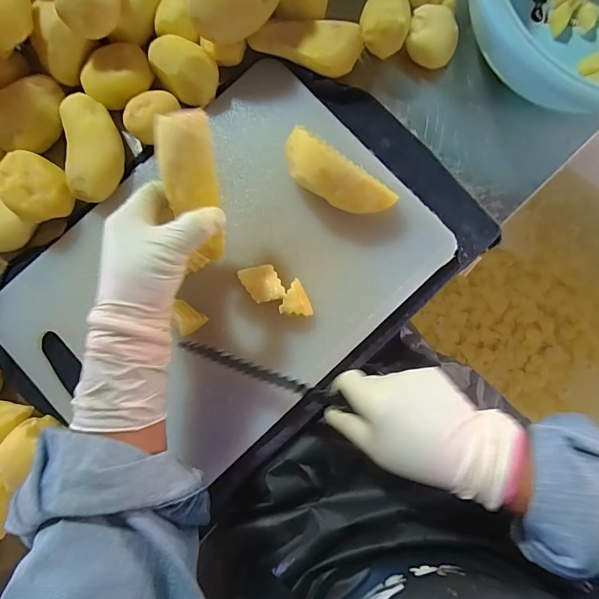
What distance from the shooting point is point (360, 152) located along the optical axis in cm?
38.7

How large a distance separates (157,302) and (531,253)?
35.68 inches

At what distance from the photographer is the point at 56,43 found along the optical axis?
1.166 feet

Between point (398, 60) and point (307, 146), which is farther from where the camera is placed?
point (398, 60)

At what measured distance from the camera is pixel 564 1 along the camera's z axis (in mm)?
383

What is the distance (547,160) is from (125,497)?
46.5 cm

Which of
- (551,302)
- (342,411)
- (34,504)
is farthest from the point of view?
(551,302)

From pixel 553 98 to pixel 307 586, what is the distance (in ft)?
1.649

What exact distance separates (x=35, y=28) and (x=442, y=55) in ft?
1.244

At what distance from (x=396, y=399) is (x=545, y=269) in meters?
0.814

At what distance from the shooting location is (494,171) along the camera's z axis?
0.398 m

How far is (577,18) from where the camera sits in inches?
15.39

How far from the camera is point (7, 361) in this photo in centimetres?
39.0

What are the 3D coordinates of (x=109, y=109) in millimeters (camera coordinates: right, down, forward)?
(-189, -190, 394)

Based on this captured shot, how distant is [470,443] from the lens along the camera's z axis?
0.261 meters

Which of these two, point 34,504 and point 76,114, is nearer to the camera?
point 34,504

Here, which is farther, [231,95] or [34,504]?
[231,95]

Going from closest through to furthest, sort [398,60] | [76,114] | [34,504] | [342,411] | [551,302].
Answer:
[34,504]
[342,411]
[76,114]
[398,60]
[551,302]

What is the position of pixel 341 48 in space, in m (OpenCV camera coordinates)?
(0.040, -0.239, 0.376)

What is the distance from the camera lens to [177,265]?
0.271 m

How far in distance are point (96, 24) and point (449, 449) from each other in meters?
0.454

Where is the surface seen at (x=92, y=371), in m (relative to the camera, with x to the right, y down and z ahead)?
(-0.134, 0.047, 0.257)

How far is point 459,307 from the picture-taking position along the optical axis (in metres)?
0.920
